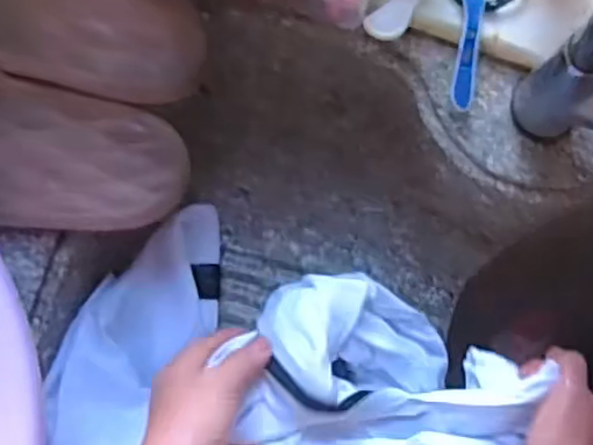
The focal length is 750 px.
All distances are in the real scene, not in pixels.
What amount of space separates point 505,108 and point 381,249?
6.20 inches

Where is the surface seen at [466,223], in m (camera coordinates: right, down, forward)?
(0.148, 0.001, 0.641)

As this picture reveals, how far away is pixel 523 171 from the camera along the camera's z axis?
0.55 m

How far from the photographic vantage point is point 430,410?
0.49 metres

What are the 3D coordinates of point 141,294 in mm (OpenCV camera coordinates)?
(-112, 56, 584)

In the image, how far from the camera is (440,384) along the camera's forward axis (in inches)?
23.12

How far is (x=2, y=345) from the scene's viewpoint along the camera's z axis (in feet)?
1.25

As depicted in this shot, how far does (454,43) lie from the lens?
0.56 m

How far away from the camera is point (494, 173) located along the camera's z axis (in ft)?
1.80

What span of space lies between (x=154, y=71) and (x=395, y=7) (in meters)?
0.17

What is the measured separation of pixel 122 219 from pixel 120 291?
2.91 inches

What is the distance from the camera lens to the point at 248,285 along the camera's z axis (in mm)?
620

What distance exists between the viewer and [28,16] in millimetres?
522

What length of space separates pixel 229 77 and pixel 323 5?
0.14m

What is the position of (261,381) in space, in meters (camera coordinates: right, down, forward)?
(-0.022, 0.106, 0.498)

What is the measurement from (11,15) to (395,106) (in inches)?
11.38

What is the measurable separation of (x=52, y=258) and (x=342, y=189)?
0.753 ft

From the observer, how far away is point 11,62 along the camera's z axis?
20.93 inches
